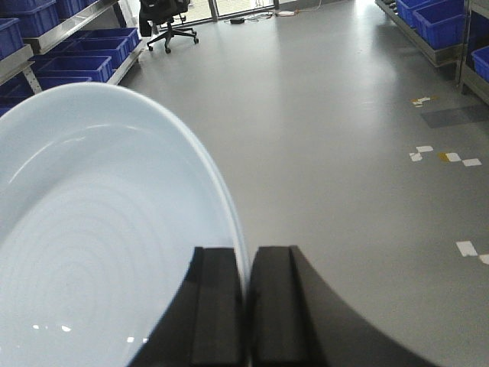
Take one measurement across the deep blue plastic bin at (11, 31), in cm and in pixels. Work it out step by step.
True size ≈ 20.0 cm
Edge pixels: (11, 18), (11, 53)
Size in pixels = 53 - 18 = 35 px
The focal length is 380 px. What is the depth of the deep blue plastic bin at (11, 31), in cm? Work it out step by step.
Distance = focal length · true size / size in pixels = 380 · 20.0 / 35 = 217.1 cm
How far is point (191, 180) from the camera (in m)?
0.160
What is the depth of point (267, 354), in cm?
7.7
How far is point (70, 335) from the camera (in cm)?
20.9
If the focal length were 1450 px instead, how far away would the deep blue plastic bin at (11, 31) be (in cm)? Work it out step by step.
Distance = focal length · true size / size in pixels = 1450 · 20.0 / 35 = 828.6 cm
